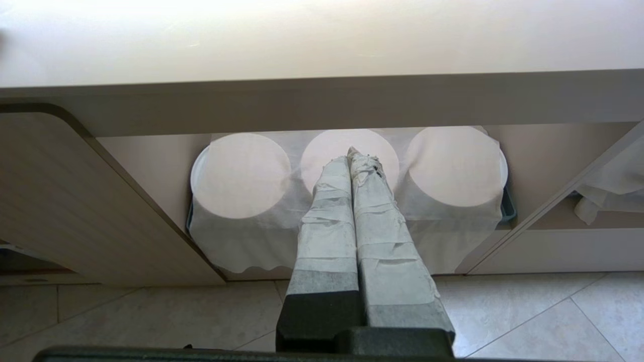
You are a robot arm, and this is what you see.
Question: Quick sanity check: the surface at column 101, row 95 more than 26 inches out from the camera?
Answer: Nope.

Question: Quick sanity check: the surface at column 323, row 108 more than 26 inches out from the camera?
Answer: Nope.

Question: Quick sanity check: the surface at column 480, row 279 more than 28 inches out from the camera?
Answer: Yep.

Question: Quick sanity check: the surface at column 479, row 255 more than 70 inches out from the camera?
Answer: Nope.

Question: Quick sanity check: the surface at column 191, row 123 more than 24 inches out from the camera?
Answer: Nope.

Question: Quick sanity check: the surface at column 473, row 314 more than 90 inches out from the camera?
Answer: Nope.

